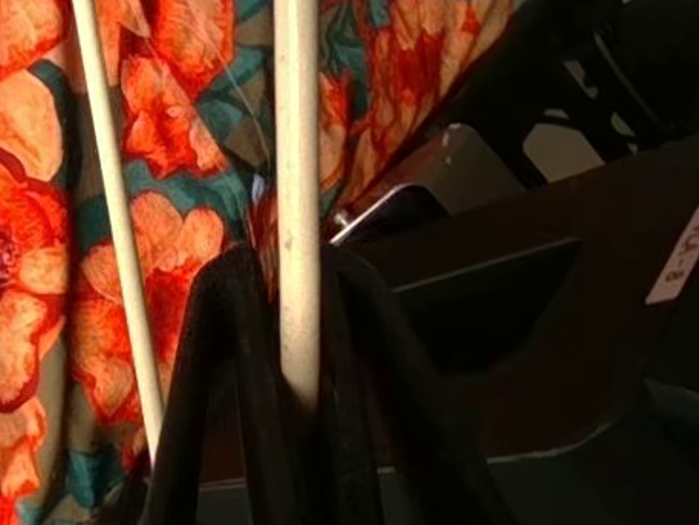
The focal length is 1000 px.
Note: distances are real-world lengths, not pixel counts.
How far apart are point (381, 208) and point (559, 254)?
18.8 centimetres

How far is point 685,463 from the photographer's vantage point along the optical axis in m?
0.258

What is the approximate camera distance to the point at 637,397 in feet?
0.830

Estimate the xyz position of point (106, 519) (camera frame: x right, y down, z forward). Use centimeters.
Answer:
(-11.1, 11.7, 43.5)

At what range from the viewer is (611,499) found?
0.255 m

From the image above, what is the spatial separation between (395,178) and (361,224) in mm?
32

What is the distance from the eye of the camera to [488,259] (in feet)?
1.239

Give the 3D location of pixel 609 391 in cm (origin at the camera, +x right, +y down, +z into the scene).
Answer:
(6.3, 3.2, 25.8)

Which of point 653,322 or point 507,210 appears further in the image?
point 507,210

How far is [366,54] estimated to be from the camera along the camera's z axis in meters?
0.517

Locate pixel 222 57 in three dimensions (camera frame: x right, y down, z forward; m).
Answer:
(-0.058, -0.090, 0.439)

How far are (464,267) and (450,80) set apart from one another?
225 mm

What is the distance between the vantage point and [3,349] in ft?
1.234

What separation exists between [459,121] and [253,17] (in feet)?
0.507

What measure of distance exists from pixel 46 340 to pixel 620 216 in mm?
216

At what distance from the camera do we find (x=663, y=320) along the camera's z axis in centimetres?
26.8

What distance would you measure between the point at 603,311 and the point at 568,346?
14 millimetres

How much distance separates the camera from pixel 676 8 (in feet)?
1.912

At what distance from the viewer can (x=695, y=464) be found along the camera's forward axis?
10.15 inches
